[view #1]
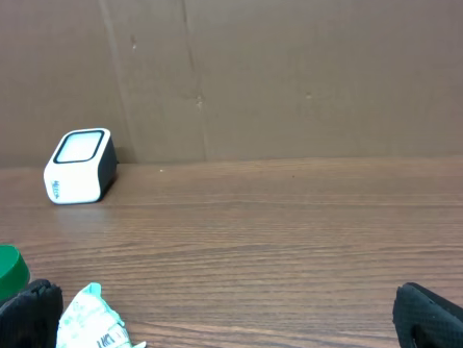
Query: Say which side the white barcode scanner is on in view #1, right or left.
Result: left
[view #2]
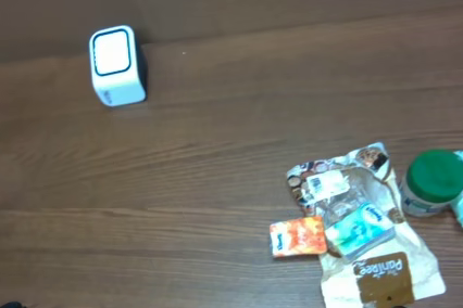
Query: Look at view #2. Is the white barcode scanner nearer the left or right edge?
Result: left
